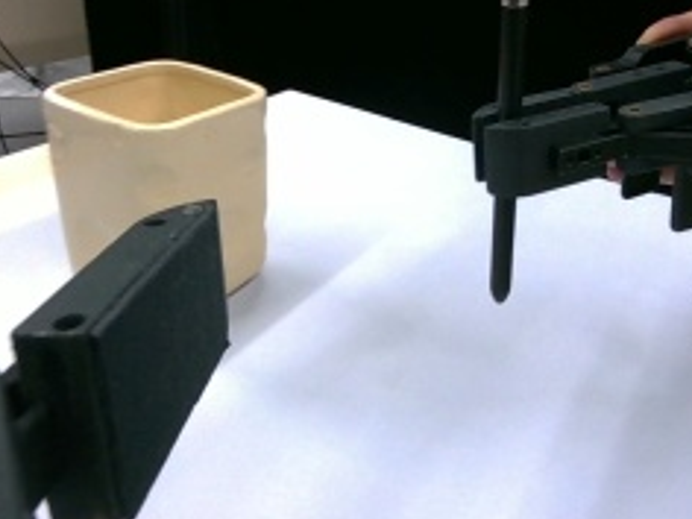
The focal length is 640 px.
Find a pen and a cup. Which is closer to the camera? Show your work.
Pen: pixel (514, 104), depth ≈ 19.5 cm
Cup: pixel (159, 165), depth ≈ 27.5 cm
Depths: 19.5 < 27.5
Closer to the camera: pen
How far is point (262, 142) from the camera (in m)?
0.32
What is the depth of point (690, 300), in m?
0.39
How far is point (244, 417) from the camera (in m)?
0.27
